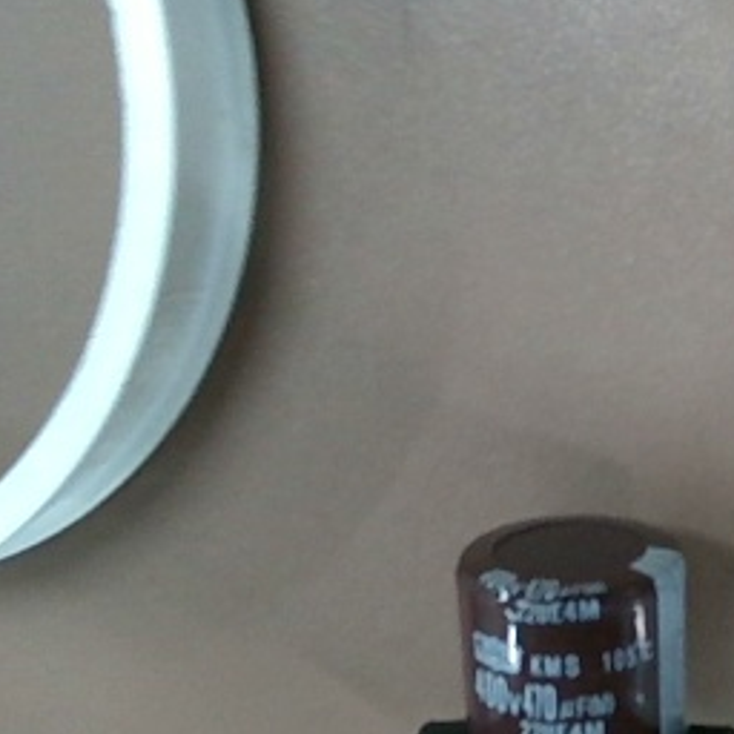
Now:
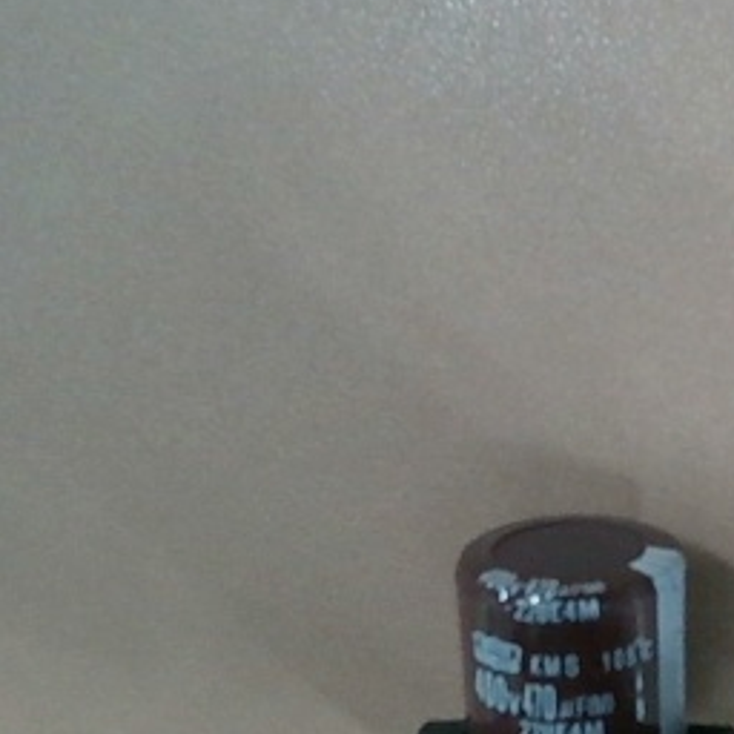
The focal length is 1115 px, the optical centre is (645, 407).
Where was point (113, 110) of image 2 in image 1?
[626, 478]
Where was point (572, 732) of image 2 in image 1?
moved
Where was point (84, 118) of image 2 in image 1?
[596, 488]
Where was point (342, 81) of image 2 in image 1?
out of view
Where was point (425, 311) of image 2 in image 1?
out of view
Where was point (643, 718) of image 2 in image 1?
moved
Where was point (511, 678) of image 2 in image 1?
moved
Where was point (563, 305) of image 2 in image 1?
out of view
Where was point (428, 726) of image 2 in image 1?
on the gripper
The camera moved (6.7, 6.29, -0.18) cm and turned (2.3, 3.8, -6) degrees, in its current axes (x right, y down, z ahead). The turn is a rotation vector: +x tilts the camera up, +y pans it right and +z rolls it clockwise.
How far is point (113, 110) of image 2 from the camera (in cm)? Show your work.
Same point in image 1: (626, 478)
Lens distortion: small
Corrected for the turn = (626, 478) rotated by (-2.3, -3.8, 6) degrees = (542, 517)
Shift in x = 542 − 113 = 429 px
Pixels from centre = 542 − 645 = -103 px
Depth = (focal length × move right − pixels from centre × move ahead) ÷ shift = (1115 × 6.7 − (-103) × (-0.18)) ÷ 429 = (7470.5 − 18.54) ÷ 429 = 7451.96 ÷ 429 = 17.4 cm
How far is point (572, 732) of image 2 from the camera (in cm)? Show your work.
Same point in image 1: it moved, so can't triangulate
Estimated depth ≈ 13.7 cm
